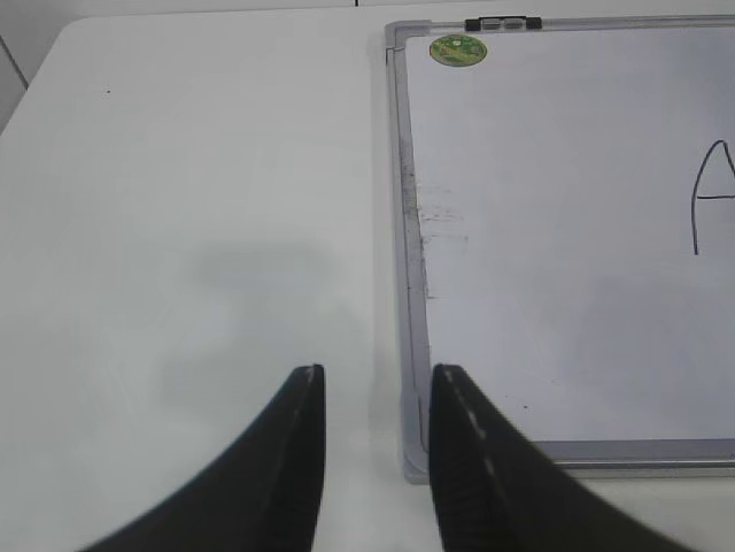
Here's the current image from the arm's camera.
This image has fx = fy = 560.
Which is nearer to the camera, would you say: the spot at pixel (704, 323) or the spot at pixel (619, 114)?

The spot at pixel (704, 323).

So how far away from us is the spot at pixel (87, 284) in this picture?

39.6 centimeters.

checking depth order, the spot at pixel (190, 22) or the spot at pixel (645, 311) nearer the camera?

The spot at pixel (645, 311).

